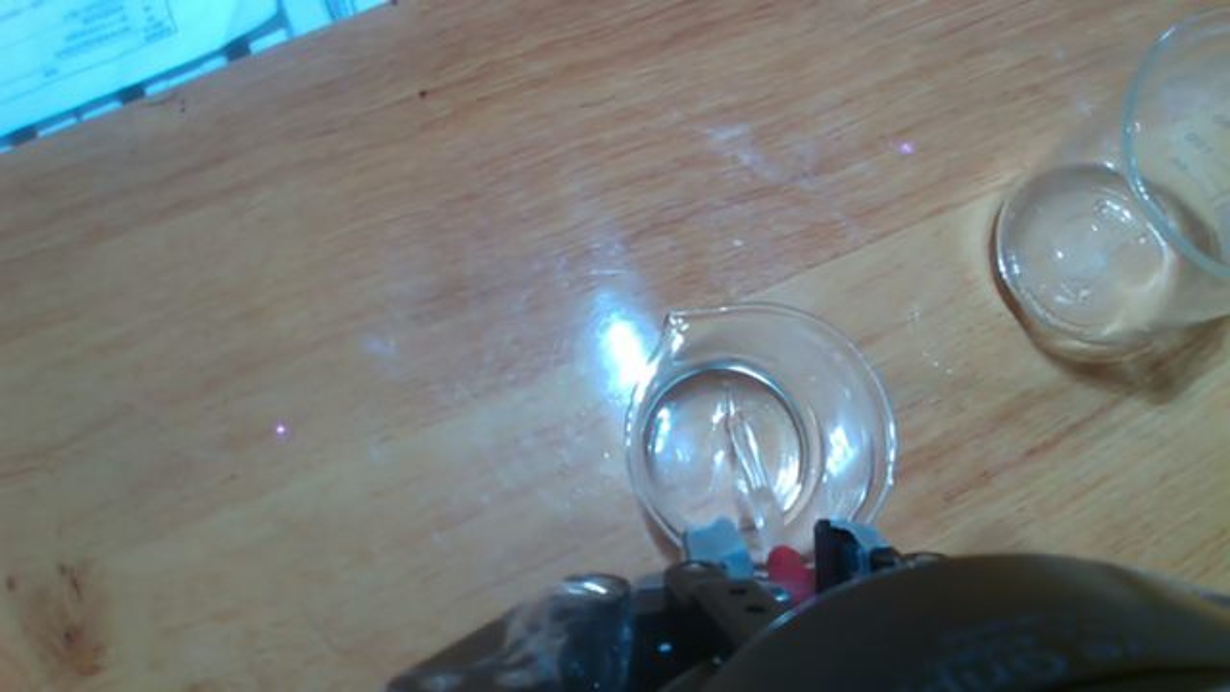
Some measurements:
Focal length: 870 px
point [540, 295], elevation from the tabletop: 0.0 inches
